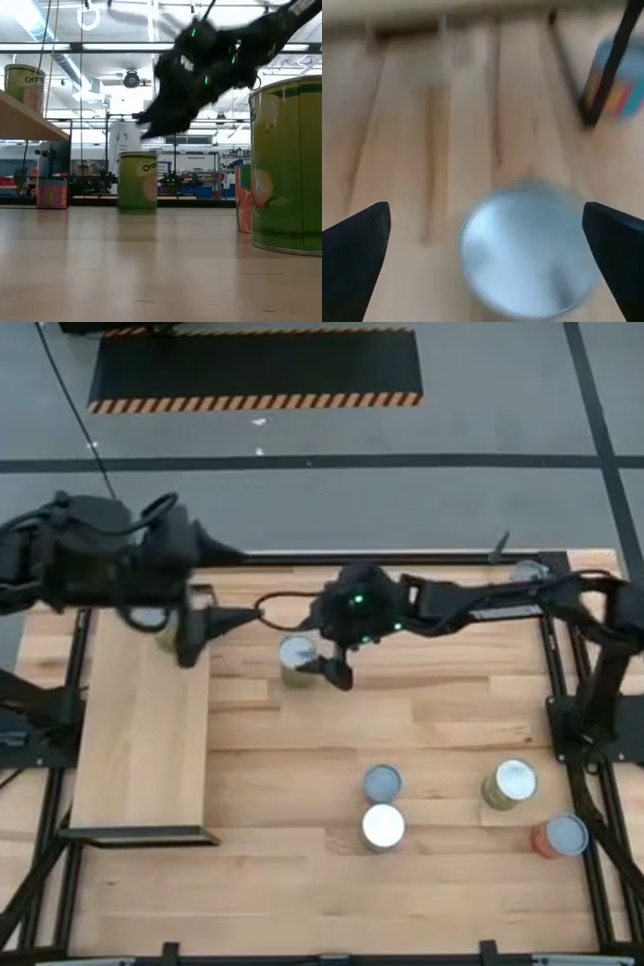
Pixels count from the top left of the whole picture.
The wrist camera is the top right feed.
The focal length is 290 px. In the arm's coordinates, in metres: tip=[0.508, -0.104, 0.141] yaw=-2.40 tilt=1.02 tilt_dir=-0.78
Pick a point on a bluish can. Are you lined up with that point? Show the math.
Bluish can: pixel (624, 76)
Spot straight below the gripper: (493, 300)
Offset right in the image ≈ 0.127 m
Offset up in the image ≈ 0.167 m
Image right, in the arm's axes = (cos(yaw), sin(yaw)) = (cos(-2.40), sin(-2.40)) = (-0.737, -0.675)
Image up, in the arm's axes = (-sin(yaw), cos(yaw)) = (0.675, -0.737)
Move = offset right × image right + offset up × image up = 0.127 × (-0.737, -0.675) + 0.167 × (0.675, -0.737) = (0.019, -0.209) m
Target = tip + move = (0.508, -0.104) + (0.019, -0.209) = (0.527, -0.313) m
Length of the move = √(0.019² + (-0.209)²) = 0.210 m
Lined up (within 0.02 m)? 0.210 ≥ 0.02, so no
